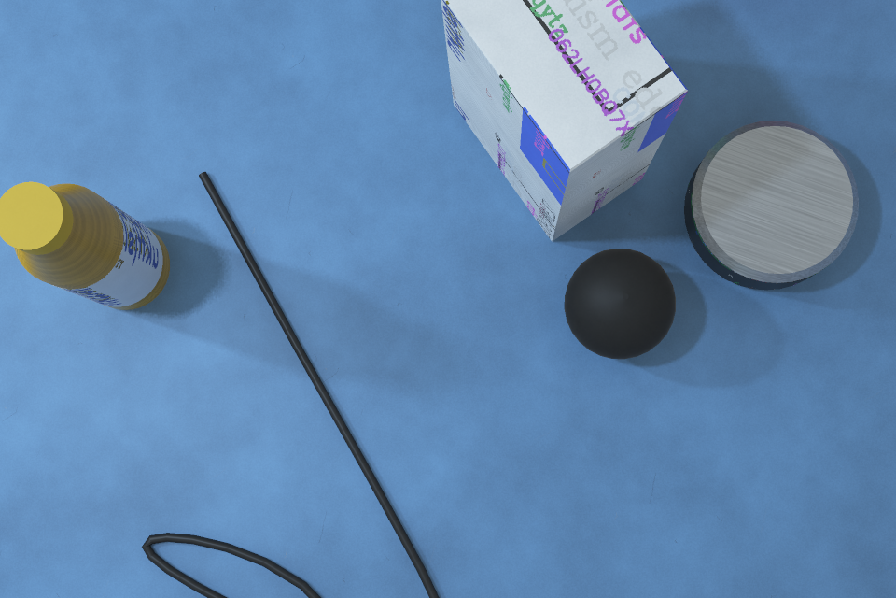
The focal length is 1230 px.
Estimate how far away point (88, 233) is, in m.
0.556
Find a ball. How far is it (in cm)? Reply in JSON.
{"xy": [620, 304], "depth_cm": 60.2}
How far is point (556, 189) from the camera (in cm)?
55.2
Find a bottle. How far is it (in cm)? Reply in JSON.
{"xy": [84, 244], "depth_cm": 55.6}
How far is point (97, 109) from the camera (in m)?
0.684
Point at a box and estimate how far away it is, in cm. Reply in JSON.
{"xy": [560, 98], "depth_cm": 50.6}
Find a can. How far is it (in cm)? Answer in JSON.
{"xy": [771, 205], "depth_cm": 62.7}
